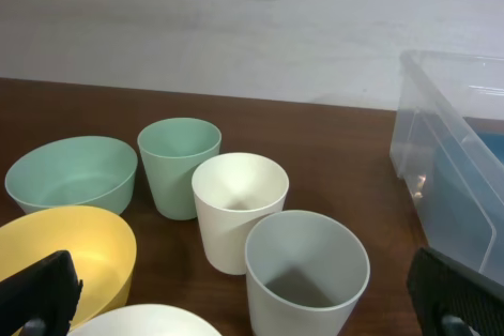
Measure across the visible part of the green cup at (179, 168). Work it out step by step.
Physical size ~ 10.4 cm
Endpoints: (179, 118), (179, 219)
Size in the image = 219 - 118 = 101 px
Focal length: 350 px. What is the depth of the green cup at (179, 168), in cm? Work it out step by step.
Distance = focal length * physical size / size in the image = 350 * 10.4 / 101 = 36.0 cm
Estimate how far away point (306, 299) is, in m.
0.269
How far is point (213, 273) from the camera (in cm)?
29.9
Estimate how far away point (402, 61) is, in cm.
40.9
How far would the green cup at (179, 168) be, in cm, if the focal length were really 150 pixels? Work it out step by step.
Distance = focal length * physical size / size in the image = 150 * 10.4 / 101 = 15.4 cm
